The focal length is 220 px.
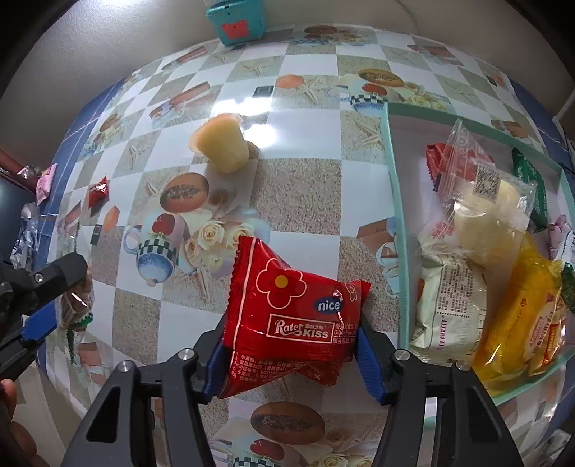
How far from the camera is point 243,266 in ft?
0.281

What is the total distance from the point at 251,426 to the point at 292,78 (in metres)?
0.326

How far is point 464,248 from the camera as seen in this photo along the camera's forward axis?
4.13 inches

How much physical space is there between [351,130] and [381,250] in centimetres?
10.5

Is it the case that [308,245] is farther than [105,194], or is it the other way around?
[105,194]

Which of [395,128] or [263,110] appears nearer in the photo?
[395,128]

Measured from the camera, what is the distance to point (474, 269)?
0.352ft

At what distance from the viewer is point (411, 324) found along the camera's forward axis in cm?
11.6

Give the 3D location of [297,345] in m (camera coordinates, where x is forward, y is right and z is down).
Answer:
(0.083, 0.002, 0.037)

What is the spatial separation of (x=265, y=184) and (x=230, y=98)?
12.8 cm

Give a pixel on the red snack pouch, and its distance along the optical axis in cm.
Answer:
(293, 316), 8.4 cm

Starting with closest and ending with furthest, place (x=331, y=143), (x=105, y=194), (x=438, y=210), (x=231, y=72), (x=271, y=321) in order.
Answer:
1. (x=271, y=321)
2. (x=438, y=210)
3. (x=331, y=143)
4. (x=105, y=194)
5. (x=231, y=72)

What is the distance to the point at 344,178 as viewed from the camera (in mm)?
153

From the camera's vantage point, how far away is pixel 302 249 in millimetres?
147

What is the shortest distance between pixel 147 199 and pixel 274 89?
6.73 inches

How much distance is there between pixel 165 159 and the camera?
18.4 centimetres

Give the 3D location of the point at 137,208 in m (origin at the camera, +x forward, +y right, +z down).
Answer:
(0.176, -0.152, -0.044)

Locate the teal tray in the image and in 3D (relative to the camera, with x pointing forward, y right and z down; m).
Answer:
(394, 187), at (0.129, 0.067, -0.043)

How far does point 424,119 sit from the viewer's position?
0.444 ft
